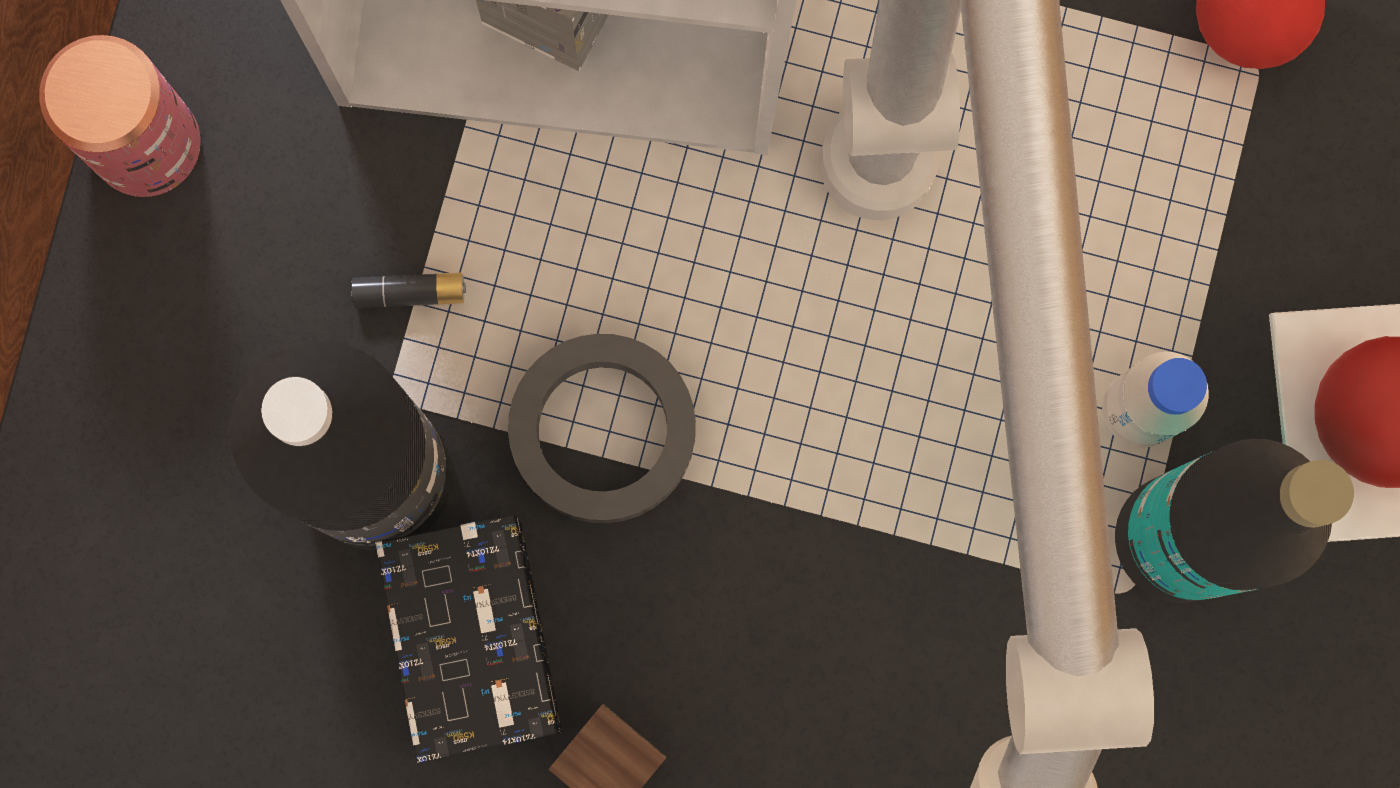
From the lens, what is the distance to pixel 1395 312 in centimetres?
132.6

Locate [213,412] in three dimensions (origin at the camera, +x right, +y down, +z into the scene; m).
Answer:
(-0.287, 0.011, 1.376)

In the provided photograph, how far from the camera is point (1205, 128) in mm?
1407

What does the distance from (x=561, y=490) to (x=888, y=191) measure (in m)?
0.26

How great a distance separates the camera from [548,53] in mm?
1390

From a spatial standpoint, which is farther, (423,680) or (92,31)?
(92,31)

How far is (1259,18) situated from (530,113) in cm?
43.1

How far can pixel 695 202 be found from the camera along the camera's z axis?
4.581ft

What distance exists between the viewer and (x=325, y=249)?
1.39 m

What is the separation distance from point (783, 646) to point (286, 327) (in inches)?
13.76

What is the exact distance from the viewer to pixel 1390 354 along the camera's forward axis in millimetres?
1255

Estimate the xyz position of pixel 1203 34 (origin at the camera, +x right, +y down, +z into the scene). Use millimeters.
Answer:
(299, -214, 1385)

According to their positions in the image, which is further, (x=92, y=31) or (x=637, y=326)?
(x=92, y=31)

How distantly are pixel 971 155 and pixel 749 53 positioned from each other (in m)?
0.15

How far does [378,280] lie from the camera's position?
1370 millimetres

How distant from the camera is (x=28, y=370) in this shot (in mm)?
1378

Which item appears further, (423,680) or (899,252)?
(899,252)
